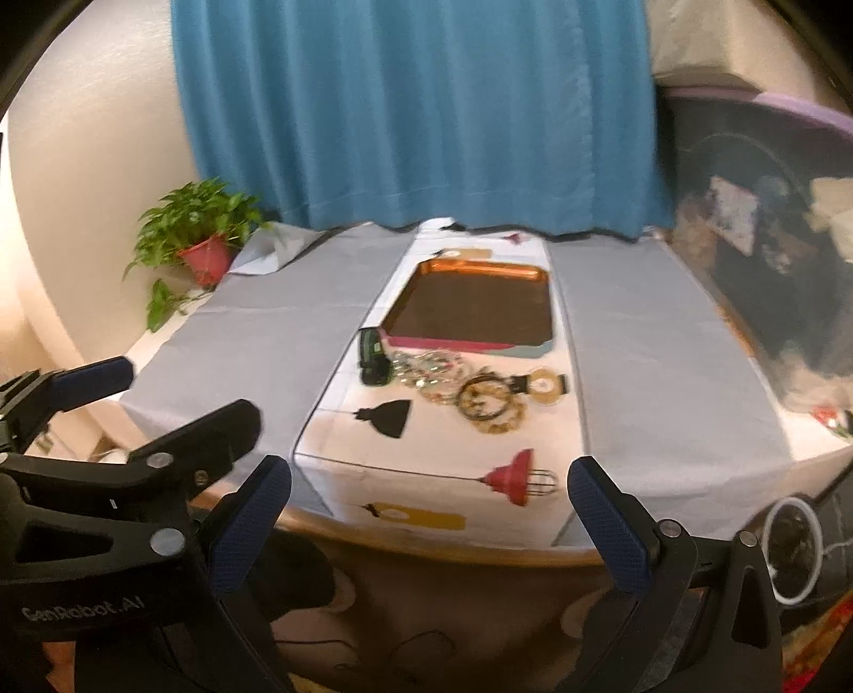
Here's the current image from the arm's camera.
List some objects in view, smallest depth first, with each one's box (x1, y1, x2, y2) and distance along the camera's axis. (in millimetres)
gray tablecloth: [549, 236, 793, 539], 313 mm
black wristwatch: [508, 367, 569, 405], 384 mm
brown rectangular tray: [380, 257, 553, 358], 517 mm
gray tablecloth: [120, 224, 414, 515], 520 mm
potted green plant: [125, 178, 262, 331], 638 mm

